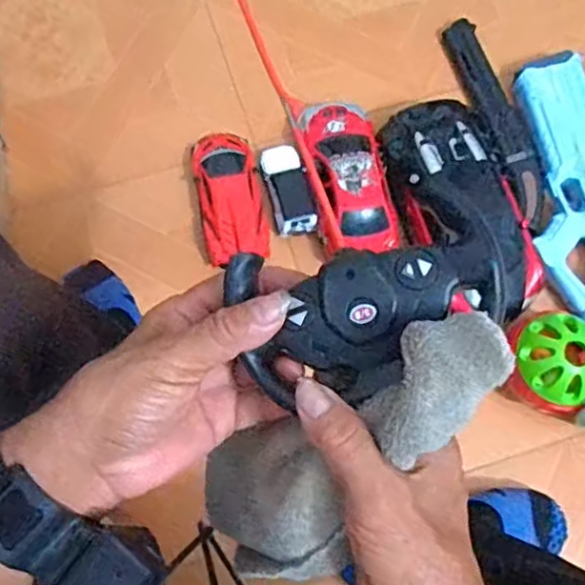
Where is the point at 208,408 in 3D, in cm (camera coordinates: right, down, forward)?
(-4.7, 6.4, 35.8)

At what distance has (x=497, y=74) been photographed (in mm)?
977

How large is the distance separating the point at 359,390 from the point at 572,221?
0.662 metres

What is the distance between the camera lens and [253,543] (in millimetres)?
362

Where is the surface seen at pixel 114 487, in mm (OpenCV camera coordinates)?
(-89, 98, 322)

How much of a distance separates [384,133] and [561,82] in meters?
0.255

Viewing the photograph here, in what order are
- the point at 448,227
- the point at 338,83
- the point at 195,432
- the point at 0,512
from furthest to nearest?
the point at 338,83
the point at 448,227
the point at 195,432
the point at 0,512

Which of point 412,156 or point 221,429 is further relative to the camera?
point 412,156

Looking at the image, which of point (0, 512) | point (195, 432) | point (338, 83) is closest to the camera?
point (0, 512)

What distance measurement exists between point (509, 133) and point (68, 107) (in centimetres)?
61.1

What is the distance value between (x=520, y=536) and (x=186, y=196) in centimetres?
57.5

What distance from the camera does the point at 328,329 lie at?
327 mm

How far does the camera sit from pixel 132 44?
36.95 inches

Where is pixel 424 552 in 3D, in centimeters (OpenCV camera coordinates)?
(5.7, 11.3, 29.1)

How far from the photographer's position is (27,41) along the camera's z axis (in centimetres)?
92.7

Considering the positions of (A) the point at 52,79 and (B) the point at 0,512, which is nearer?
(B) the point at 0,512

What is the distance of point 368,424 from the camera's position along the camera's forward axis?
1.007ft

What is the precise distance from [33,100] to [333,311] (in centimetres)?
75.4

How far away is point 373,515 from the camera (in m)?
0.293

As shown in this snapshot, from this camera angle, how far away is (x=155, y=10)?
94.9 centimetres

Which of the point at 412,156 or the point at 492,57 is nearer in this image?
the point at 412,156

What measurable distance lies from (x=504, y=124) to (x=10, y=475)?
0.807m

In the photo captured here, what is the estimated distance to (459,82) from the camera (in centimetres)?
94.2
